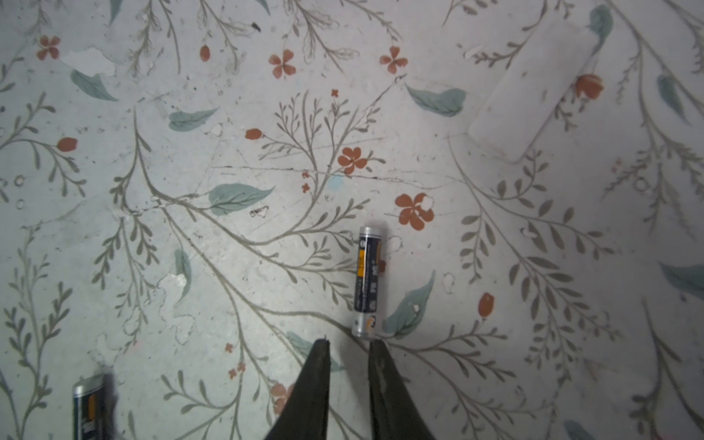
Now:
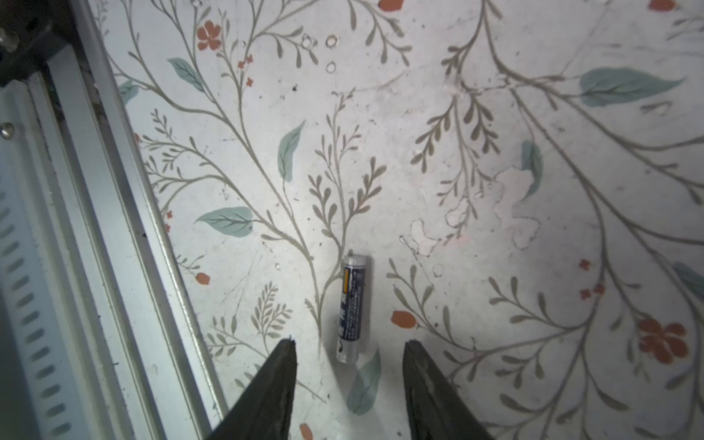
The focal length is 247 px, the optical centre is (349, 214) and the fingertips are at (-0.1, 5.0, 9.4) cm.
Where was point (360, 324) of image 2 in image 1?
out of view
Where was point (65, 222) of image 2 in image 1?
out of view
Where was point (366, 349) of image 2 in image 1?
out of view
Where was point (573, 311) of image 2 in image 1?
[226, 391]
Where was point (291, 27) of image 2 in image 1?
out of view
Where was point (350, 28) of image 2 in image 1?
[35, 168]
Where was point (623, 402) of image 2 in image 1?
out of view
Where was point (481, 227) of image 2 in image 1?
[151, 330]
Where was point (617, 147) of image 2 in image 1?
[239, 245]
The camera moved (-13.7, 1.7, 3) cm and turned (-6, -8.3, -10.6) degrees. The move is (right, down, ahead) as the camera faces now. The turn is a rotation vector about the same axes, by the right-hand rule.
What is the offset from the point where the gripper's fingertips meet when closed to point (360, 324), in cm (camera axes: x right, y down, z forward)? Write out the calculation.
Same point in image 1: out of view, so can't triangulate
Depth by eye: about 11.1 cm
Right of the camera: about 0.5 cm
Down from the camera: about 4.7 cm
Offset = (right, down, depth) - fingertips = (0.5, 4.7, 11.1) - (-0.1, 5.0, 9.4) = (0.6, -0.3, 1.7) cm
Between the fingers? no
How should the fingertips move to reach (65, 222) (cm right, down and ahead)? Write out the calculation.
Same point in image 1: out of view, so can't triangulate
Depth by eye: about 15.2 cm
Right of the camera = (x - centre x) * depth / focal length = (65 - 349) * 15.2 / 247 = -17.5 cm
Down from the camera = (y - centre y) * depth / focal length = (222 - 214) * 15.2 / 247 = 0.5 cm
Offset = (right, down, depth) - fingertips = (-17.5, 0.5, 15.2) - (-0.1, 5.0, 9.4) = (-17.4, -4.5, 5.8) cm
Between the fingers? no
